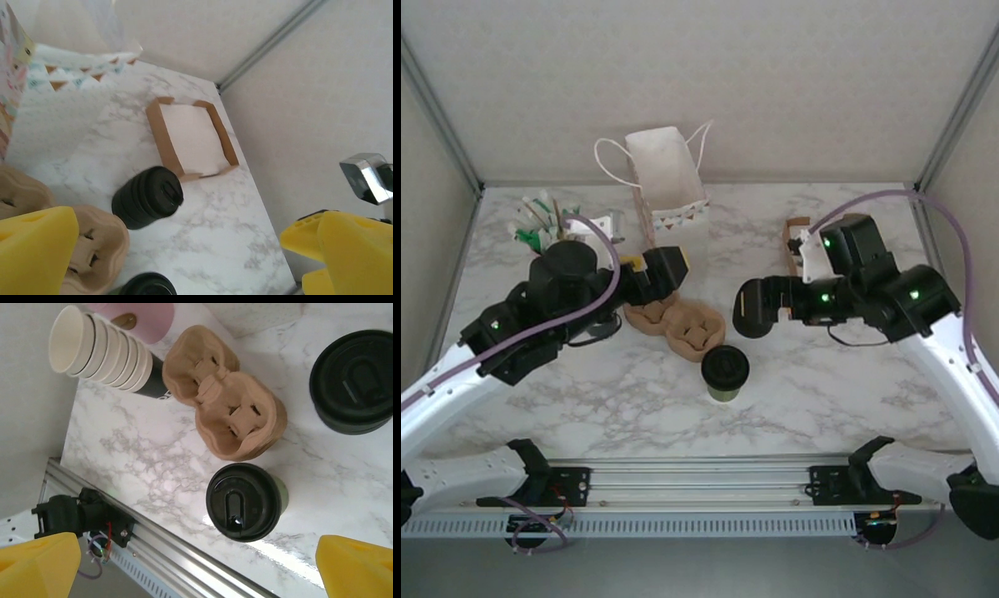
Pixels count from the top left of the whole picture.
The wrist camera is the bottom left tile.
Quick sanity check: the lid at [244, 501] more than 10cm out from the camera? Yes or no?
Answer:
Yes
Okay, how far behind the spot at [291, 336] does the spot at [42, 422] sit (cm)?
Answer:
33.3
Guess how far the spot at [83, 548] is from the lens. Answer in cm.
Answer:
62.9
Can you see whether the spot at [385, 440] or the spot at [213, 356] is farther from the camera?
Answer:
spot at [213, 356]
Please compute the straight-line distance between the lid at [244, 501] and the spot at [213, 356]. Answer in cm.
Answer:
22.8
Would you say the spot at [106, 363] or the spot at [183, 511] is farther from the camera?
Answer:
spot at [183, 511]
